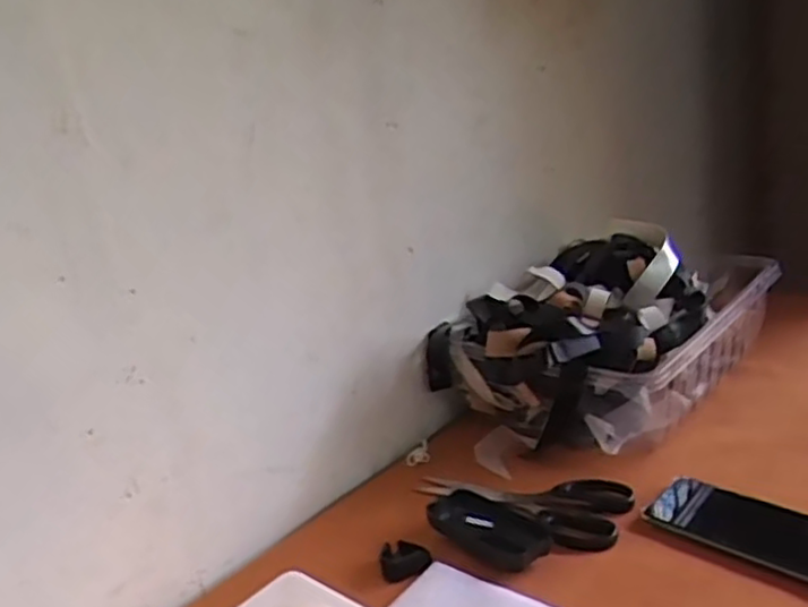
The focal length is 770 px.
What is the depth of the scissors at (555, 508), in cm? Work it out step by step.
Edges: (416, 490), (634, 494)
Actual span across the view ≈ 19.9 cm
Span in the image = √((634 − 416)² + (494 − 490)²) = 218 px
Distance = focal length × actual span / span in the image = 770 × 19.9 / 218 = 70.3 cm
